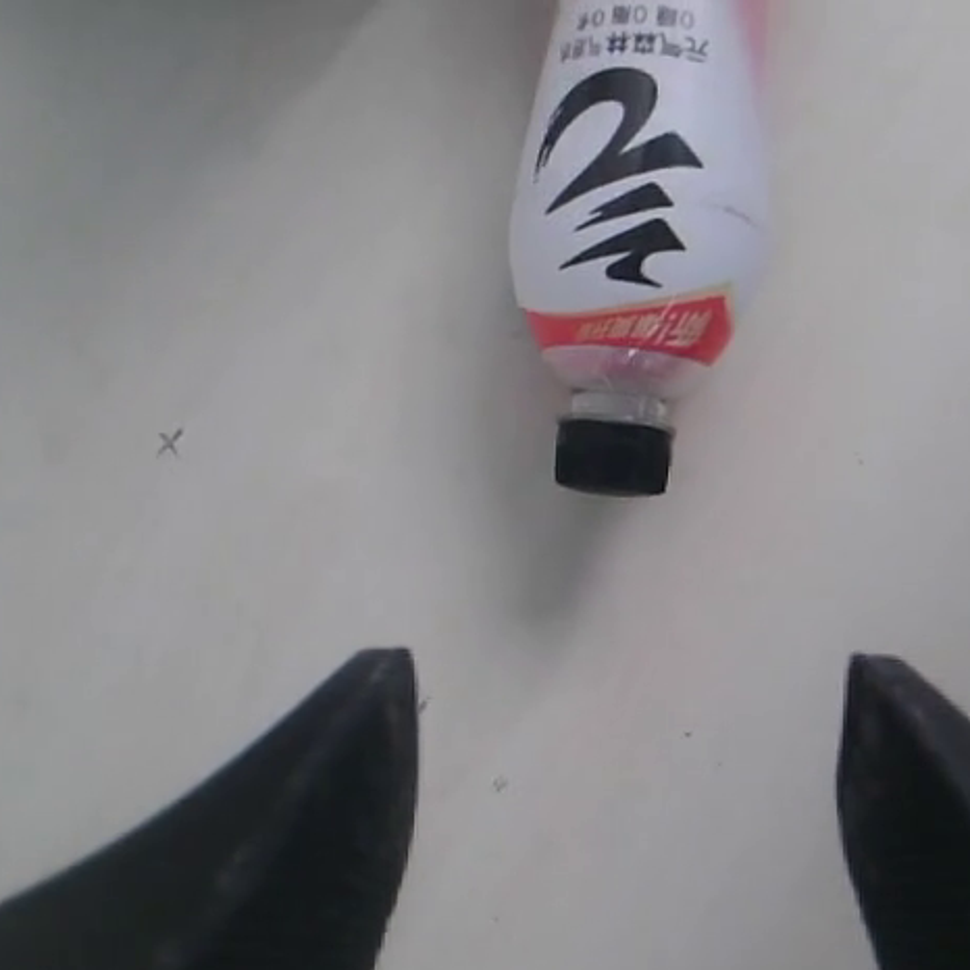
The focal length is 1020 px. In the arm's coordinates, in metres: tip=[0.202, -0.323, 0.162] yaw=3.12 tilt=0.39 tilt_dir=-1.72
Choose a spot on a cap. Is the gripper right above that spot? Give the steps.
Cap: pixel (613, 452)
Spot straight below the gripper: (605, 577)
Offset right in the picture ≈ 0.001 m
Offset up in the picture ≈ 0.035 m
Picture right, in the arm's axes = (cos(yaw), sin(yaw)) = (cos(3.12), sin(3.12)) = (-1.000, 0.022)
Picture up, in the arm's axes = (-sin(yaw), cos(yaw)) = (-0.022, -1.000)
Move = offset right · picture right + offset up · picture up = 0.001 · (-1.000, 0.022) + 0.035 · (-0.022, -1.000) = (-0.002, -0.035) m
New position = tip + move = (0.202, -0.323) + (-0.002, -0.035) = (0.200, -0.358) m
Length of the move = √((-0.002)² + (-0.035)²) = 0.035 m
Lined up (within 0.02 m)? 0.035 ≥ 0.02, so no
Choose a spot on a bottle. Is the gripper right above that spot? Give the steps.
Bottle: pixel (640, 196)
Spot straight below the gripper: (605, 577)
Offset right in the picture ≈ 0.007 m
Offset up in the picture ≈ 0.095 m
Picture right, in the arm's axes = (cos(yaw), sin(yaw)) = (cos(3.12), sin(3.12)) = (-1.000, 0.022)
Picture up, in the arm's axes = (-sin(yaw), cos(yaw)) = (-0.022, -1.000)
Move = offset right · picture right + offset up · picture up = 0.007 · (-1.000, 0.022) + 0.095 · (-0.022, -1.000) = (-0.009, -0.095) m
New position = tip + move = (0.202, -0.323) + (-0.009, -0.095) = (0.193, -0.418) m
Length of the move = √((-0.009)² + (-0.095)²) = 0.095 m
Lined up (within 0.02 m)? 0.095 ≥ 0.02, so no
